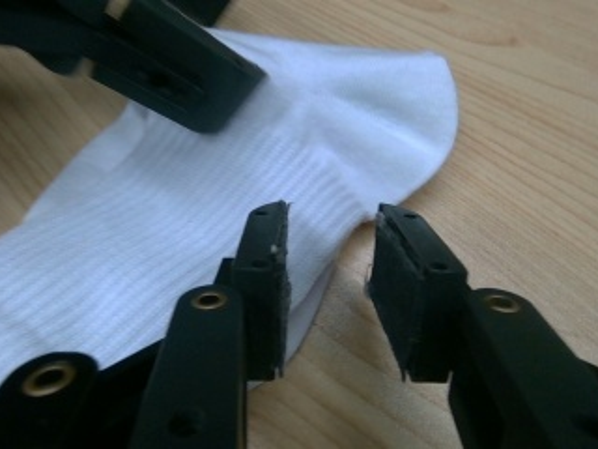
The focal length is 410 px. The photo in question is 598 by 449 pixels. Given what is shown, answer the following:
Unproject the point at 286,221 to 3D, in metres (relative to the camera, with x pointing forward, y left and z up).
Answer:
(0.093, 0.003, 0.001)

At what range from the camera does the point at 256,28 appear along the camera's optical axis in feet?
0.580

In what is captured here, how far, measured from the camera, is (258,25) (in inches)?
7.00

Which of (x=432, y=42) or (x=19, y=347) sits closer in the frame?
(x=19, y=347)

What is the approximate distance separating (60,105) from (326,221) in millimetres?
124

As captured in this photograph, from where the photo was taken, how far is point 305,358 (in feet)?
0.372

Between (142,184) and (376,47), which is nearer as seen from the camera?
(142,184)

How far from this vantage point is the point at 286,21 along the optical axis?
0.178 metres

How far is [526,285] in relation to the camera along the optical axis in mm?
119

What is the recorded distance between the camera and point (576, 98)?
5.93 inches

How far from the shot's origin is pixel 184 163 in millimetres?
141

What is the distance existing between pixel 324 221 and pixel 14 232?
10.3 cm

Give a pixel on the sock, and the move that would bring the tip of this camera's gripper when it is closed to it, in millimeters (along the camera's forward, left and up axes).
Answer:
(184, 204), offset (23, 47, 13)

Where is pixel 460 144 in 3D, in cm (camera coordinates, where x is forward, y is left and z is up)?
(14.3, -5.7, 2.8)

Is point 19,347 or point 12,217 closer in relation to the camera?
point 19,347

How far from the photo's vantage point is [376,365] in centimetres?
11.2

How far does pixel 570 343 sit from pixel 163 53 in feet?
0.455

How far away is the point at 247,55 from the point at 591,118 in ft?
0.408
